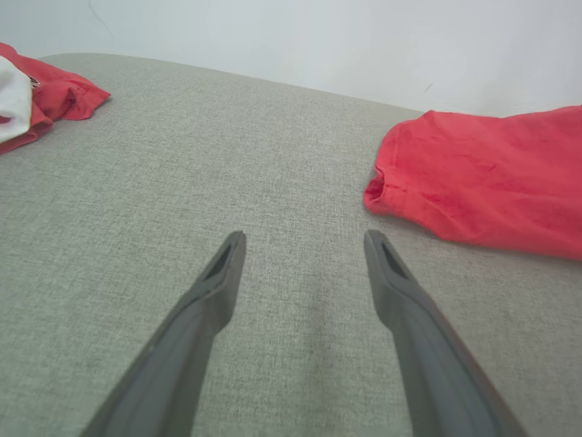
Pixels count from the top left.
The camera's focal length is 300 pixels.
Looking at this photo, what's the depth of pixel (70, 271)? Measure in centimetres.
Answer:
15.3 centimetres
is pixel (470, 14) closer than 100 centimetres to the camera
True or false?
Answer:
true
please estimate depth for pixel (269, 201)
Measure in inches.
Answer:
8.0 inches
